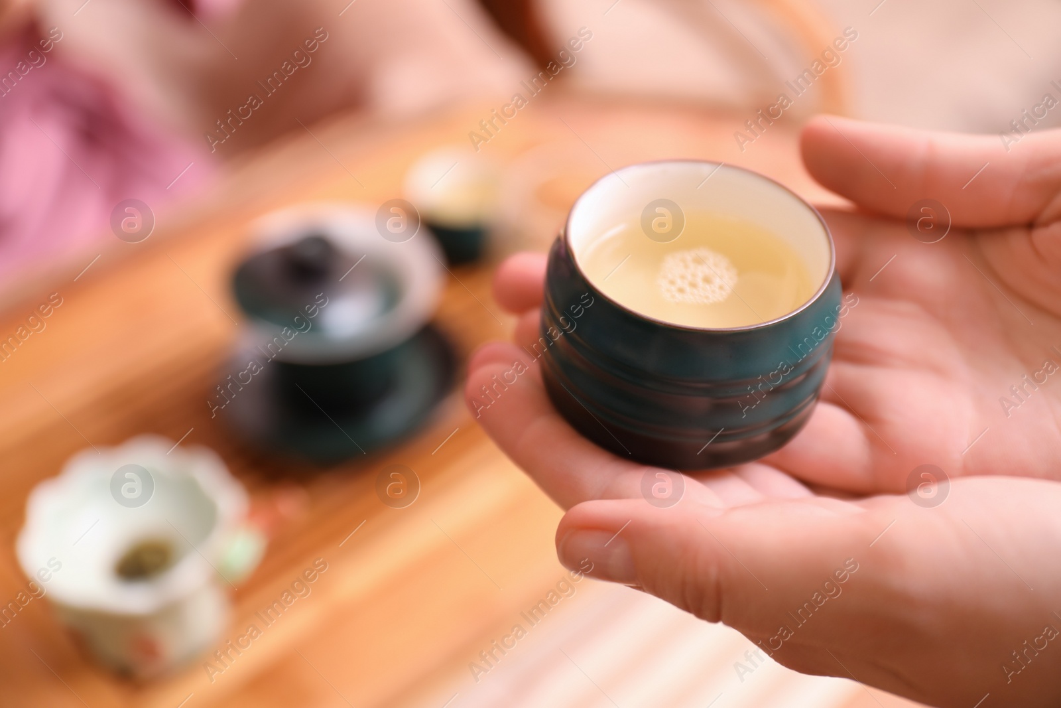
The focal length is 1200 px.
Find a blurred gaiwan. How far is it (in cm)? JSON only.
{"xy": [335, 334], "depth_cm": 37.2}
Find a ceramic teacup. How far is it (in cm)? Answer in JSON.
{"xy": [676, 360], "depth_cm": 25.4}
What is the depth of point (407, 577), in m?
0.360
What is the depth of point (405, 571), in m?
0.361
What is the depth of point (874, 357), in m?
0.328
